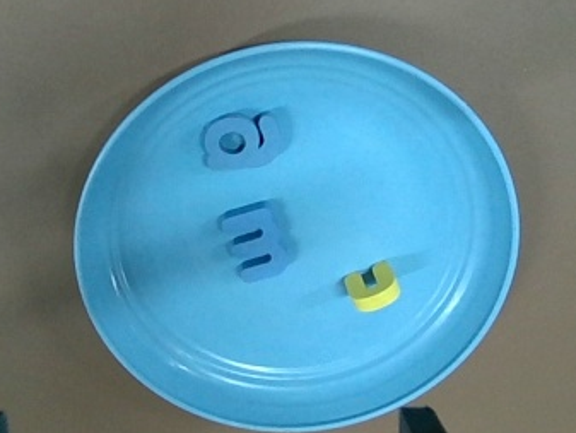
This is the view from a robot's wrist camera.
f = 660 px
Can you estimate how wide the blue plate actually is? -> 196 millimeters
